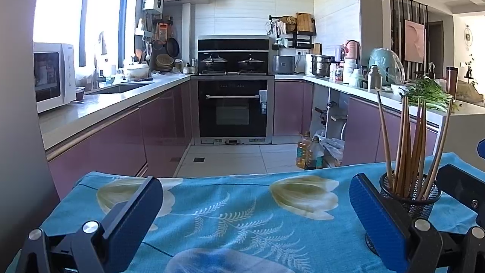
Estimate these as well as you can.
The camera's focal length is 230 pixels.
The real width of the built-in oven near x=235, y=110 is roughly 0.85m.
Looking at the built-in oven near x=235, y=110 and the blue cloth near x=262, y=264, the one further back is the built-in oven.
